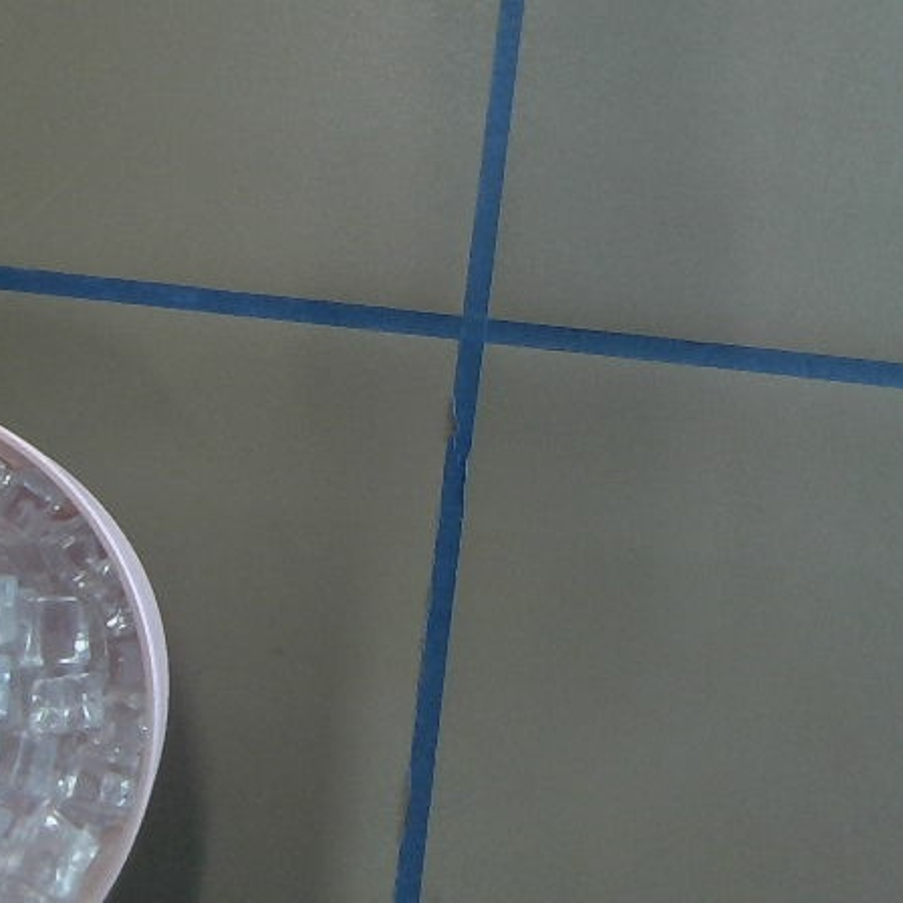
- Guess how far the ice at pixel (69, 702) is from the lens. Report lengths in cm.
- 32.6 centimeters
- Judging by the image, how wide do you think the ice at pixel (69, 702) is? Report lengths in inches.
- 1.0 inches
